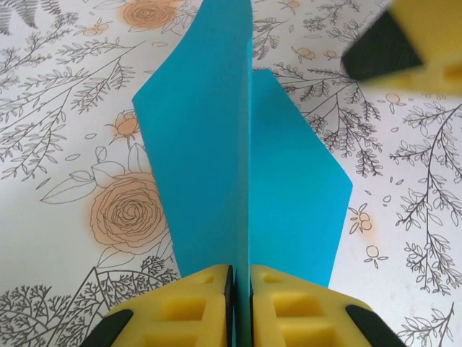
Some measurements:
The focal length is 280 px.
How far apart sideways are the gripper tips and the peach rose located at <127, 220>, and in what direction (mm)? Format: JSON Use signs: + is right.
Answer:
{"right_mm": -52}
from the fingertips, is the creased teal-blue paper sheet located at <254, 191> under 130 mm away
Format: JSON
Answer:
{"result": true}
